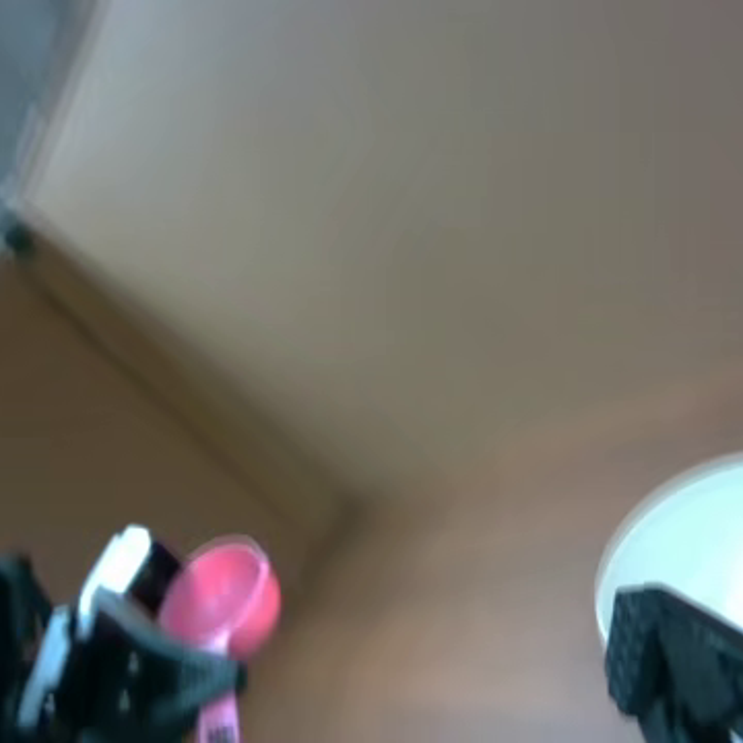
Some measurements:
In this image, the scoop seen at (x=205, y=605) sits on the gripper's left.
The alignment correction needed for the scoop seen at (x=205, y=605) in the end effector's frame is 6.7 centimeters left and 24.6 centimeters down.
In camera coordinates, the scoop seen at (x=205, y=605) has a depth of 43.2 centimeters.
